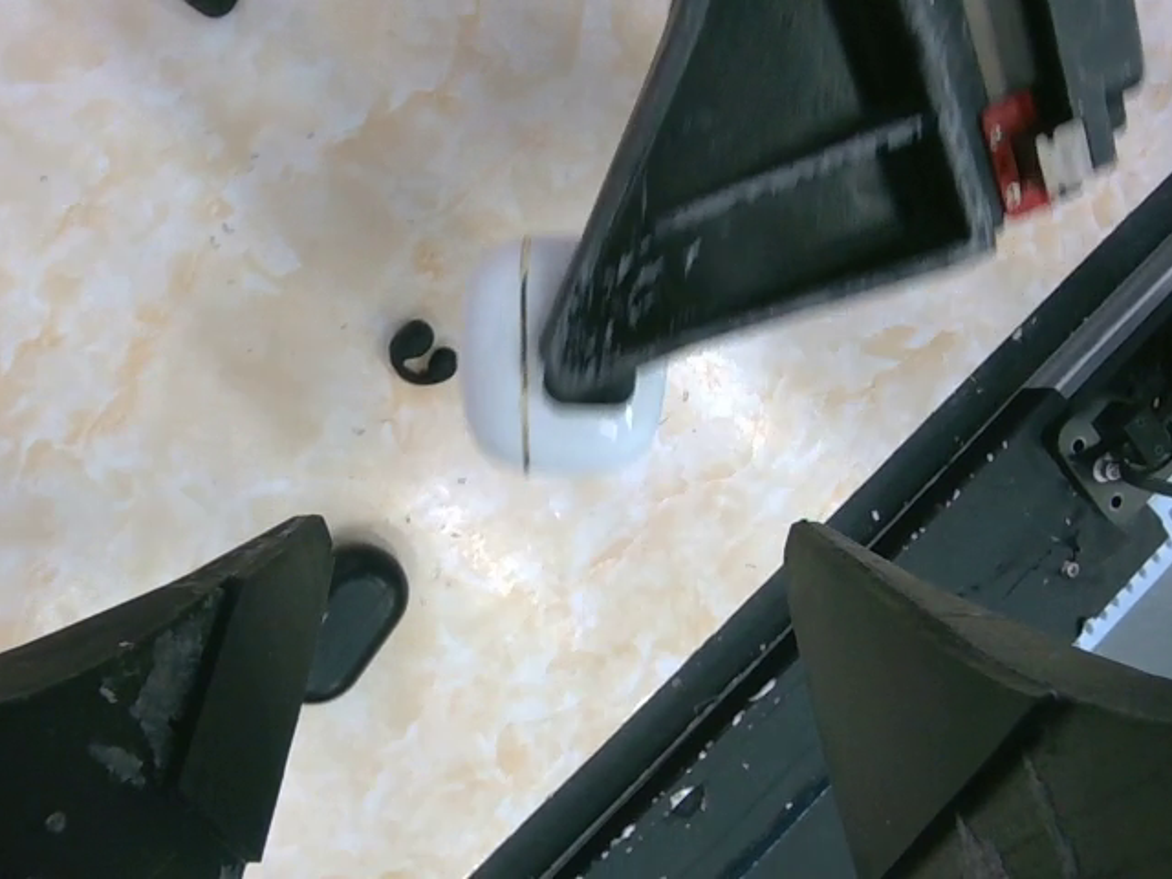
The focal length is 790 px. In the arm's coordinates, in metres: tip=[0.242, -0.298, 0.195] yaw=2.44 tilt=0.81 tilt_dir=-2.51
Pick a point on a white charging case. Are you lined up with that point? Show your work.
White charging case: pixel (541, 434)
Going straight down, the gripper lands at: (447, 451)
Offset right in the image ≈ 0.003 m
Offset up in the image ≈ 0.018 m
Image right, in the arm's axes = (cos(yaw), sin(yaw)) = (cos(2.44), sin(2.44)) = (-0.764, 0.645)
Image up, in the arm's axes = (-sin(yaw), cos(yaw)) = (-0.645, -0.764)
Move = offset right · image right + offset up · image up = 0.003 · (-0.764, 0.645) + 0.018 · (-0.645, -0.764) = (-0.014, -0.012) m
Target = tip + move = (0.242, -0.298) + (-0.014, -0.012) = (0.228, -0.310) m
Length of the move = √((-0.014)² + (-0.012)²) = 0.018 m
Lined up (within 0.02 m)? 0.018 < 0.02, so yes
